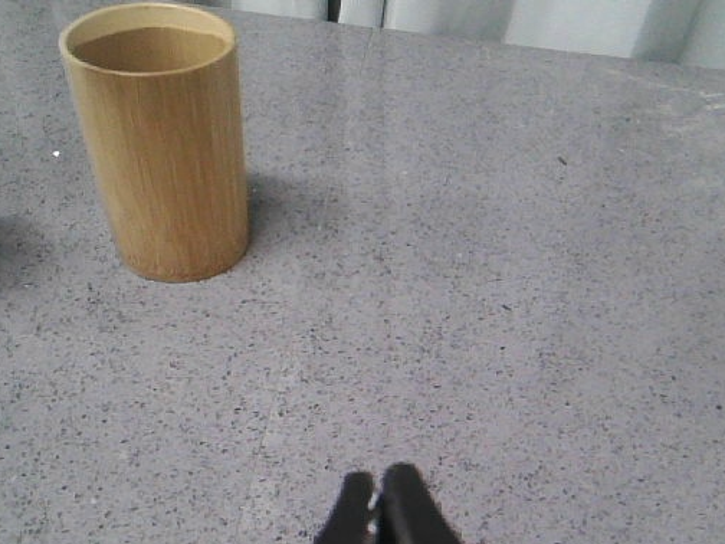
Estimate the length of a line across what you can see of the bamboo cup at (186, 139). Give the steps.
Actual size ≈ 7.7 cm
Opposite edges: (87, 147), (242, 135)
Apparent size = √((242 - 87)² + (147 - 135)²) = 155 px
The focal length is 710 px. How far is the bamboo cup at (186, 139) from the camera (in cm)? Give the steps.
Distance from the camera = focal length × actual size / apparent size = 710 × 7.7 / 155 = 35.3 cm
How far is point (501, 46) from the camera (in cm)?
66.0
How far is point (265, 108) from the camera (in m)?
0.554
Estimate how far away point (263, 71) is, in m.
0.594
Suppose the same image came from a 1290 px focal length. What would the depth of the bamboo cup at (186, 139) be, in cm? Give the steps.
Distance from the camera = focal length × actual size / apparent size = 1290 × 7.7 / 155 = 64.1 cm
